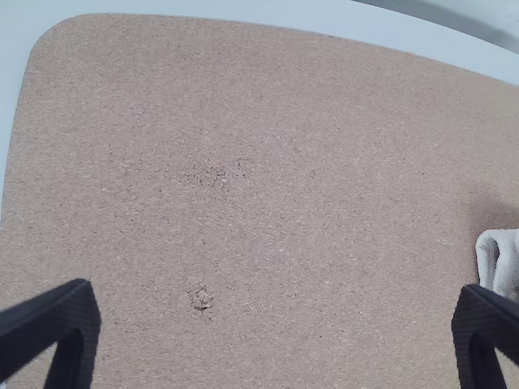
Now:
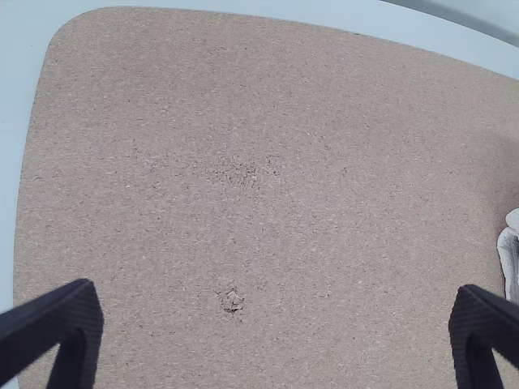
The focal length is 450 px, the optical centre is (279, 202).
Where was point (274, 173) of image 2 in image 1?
[243, 175]
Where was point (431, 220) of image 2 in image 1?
[401, 221]
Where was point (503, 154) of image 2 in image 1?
[478, 154]
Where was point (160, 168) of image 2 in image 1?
[134, 171]
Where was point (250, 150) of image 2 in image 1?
[221, 153]
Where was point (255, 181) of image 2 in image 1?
[224, 183]
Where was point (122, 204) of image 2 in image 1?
[98, 207]
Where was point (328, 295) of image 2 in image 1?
[295, 294]
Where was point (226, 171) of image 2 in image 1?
[197, 174]
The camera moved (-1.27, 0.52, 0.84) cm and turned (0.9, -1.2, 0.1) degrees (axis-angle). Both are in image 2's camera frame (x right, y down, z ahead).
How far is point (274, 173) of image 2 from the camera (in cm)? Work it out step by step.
In image 1: (243, 175)
Lens distortion: small
With the camera's turn undone = (243, 175) rotated by (-0.9, 1.2, -0.1) degrees = (252, 182)
Disparity in x = 252 − 274 = -22 px
Pixels from centre = 252 − 279 = -27 px
Depth = (focal length × move right − pixels from centre × move ahead) / disparity = (450 × (-1.27) − (-27) × 0.84) / (-22) = (-571.5 − (-22.68)) / (-22) = -548.82 / (-22) = 24.9 cm
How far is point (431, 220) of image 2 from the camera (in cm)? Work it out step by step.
In image 1: (401, 221)
Lens distortion: too large to triangulate
Depth ≈ 28.0 cm
